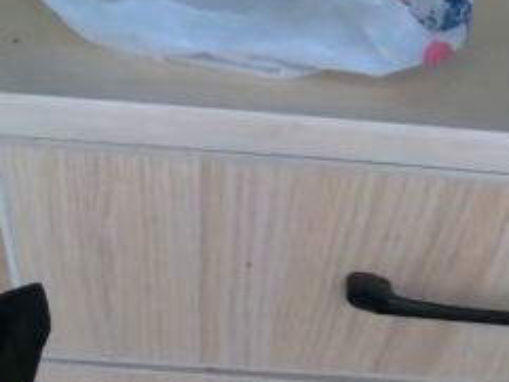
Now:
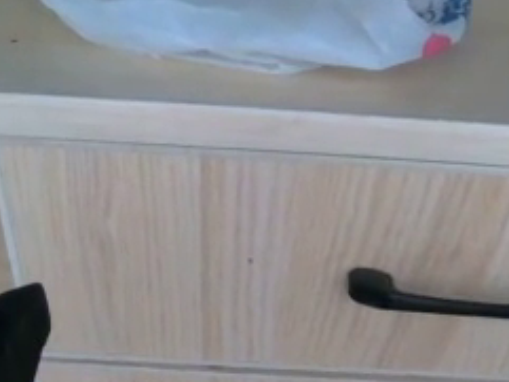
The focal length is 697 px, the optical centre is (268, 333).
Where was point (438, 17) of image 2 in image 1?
[438, 24]
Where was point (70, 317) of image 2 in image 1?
[68, 318]
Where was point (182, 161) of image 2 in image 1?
[182, 163]
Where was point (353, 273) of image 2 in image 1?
[351, 277]
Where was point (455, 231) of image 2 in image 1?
[453, 237]
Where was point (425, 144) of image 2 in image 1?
[425, 150]
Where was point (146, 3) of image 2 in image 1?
[149, 5]
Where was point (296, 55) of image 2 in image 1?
[298, 60]
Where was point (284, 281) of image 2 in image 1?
[282, 285]
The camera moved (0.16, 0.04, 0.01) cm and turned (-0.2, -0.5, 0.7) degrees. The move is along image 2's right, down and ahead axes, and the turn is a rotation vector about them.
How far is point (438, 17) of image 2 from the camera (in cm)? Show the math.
In image 1: (438, 24)
Lens distortion: small
Corrected for the turn = (438, 24) rotated by (0.2, 0.5, -0.7) degrees = (441, 18)
Shift in x = 441 - 438 = 3 px, too small to triangulate
Depth by eye ~ 29.9 cm
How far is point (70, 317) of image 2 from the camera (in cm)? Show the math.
In image 1: (68, 318)
Lens distortion: small
Corrected for the turn = (68, 318) rotated by (0.2, 0.5, -0.7) degrees = (74, 318)
Shift in x = 74 - 70 = 4 px, too small to triangulate
Depth by eye ~ 33.5 cm
